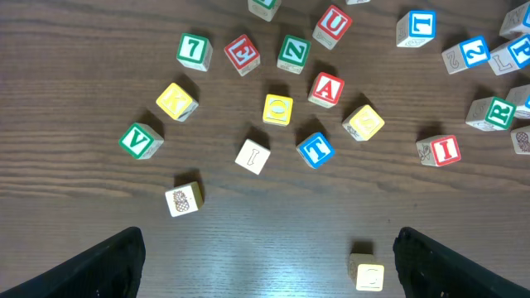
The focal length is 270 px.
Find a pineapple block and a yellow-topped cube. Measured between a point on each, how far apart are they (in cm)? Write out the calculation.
Pineapple block: pixel (183, 197), depth: about 29.6 cm
Yellow-topped cube: pixel (175, 102), depth: about 29.4 cm
Offset across the image: about 10.5 cm
Depth offset = 29.6 - 29.4 = 0.2 cm
Straight-line distance = sqrt(offset across the image^2 + depth offset^2) = sqrt(10.5^2 + 0.2^2) = 10.5 cm
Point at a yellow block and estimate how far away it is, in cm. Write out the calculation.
Pixel: (278, 103)
Edges: (275, 123), (280, 96)
Size in the image = sqrt((280 - 275)^2 + (123 - 96)^2) = 27 px
Physical size: about 3.1 cm
Depth = focal length * physical size / size in the image = 270 * 3.1 / 27 = 31.0 cm
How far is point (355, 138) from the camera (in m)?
0.32
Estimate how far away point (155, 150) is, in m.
0.32
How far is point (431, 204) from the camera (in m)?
0.33
